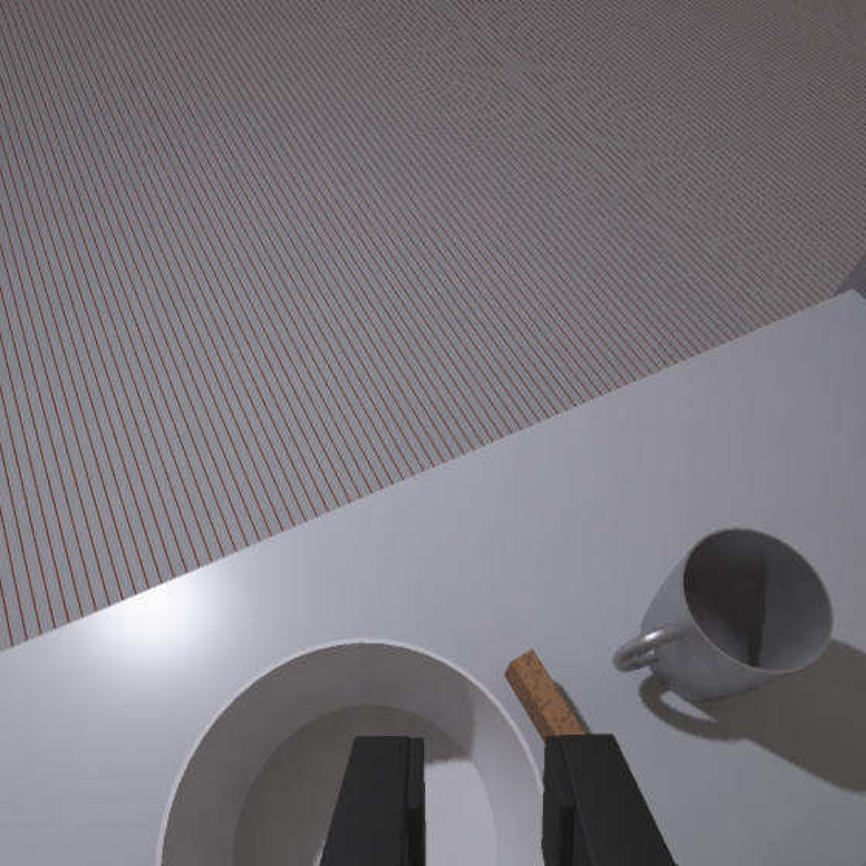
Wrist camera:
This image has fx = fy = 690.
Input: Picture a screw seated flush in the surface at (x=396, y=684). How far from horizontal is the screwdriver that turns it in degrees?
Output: 10°.
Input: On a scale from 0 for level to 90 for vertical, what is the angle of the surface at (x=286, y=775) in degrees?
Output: 0°.
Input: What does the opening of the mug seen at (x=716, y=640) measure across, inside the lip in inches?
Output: 3.0 inches.
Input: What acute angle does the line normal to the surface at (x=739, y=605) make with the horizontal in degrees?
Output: 6°.
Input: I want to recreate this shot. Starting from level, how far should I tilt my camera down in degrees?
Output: 57°.
